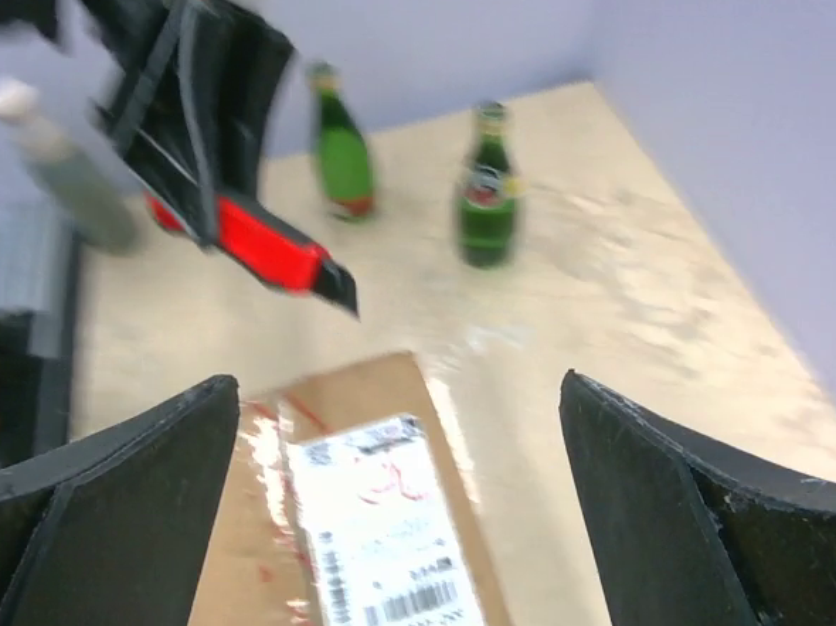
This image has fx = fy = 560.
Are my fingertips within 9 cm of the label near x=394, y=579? No.
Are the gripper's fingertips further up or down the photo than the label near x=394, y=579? Up.
